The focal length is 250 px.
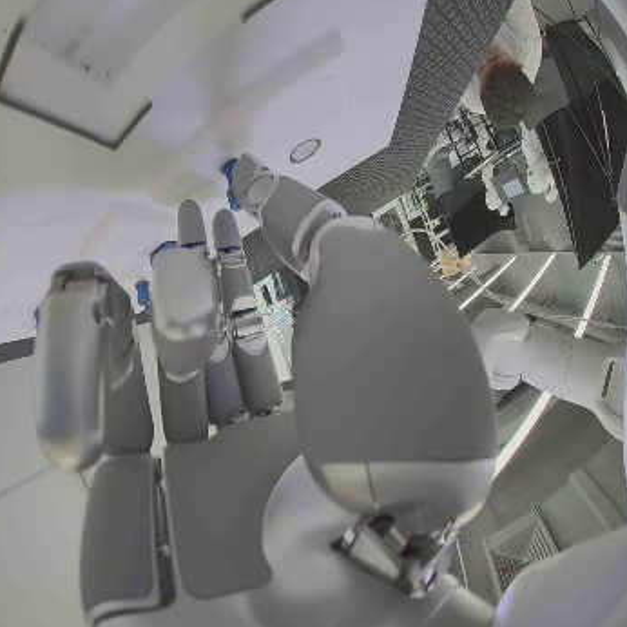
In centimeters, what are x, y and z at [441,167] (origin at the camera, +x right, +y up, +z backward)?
(98.0, 83.3, -155.6)

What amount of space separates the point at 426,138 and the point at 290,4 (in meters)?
0.278

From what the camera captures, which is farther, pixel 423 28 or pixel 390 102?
pixel 390 102

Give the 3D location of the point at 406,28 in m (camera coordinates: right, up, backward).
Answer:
(0.052, 0.112, -0.084)

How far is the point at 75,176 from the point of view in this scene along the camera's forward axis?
60 mm

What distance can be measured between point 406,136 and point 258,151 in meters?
0.194

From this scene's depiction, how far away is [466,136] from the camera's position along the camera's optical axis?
209.0 centimetres

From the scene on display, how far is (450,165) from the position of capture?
1.551 m

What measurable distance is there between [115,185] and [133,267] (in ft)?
0.318

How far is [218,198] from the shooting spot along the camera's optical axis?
0.141 meters

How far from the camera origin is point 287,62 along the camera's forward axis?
0.075 meters

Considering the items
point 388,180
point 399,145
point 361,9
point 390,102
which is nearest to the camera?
point 361,9

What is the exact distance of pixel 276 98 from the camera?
9.0 centimetres

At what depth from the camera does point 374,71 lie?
0.107 meters

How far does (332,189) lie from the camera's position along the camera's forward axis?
271 millimetres

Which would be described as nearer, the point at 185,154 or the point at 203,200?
the point at 185,154

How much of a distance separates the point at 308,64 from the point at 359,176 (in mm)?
216

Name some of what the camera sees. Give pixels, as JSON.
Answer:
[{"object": "board", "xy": [26, 214]}]
